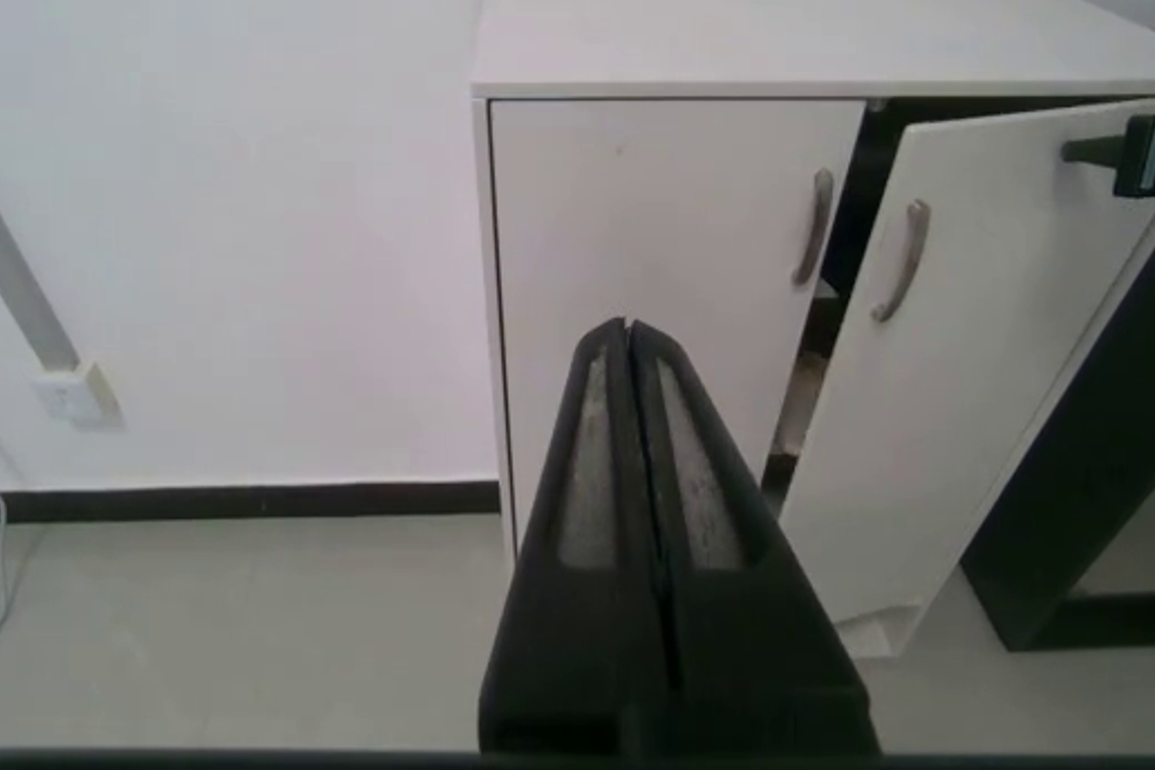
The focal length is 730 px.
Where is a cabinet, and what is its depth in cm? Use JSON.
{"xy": [818, 30], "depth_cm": 47.7}
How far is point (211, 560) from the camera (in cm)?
95.0
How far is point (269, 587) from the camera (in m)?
0.926
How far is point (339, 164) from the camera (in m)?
0.682
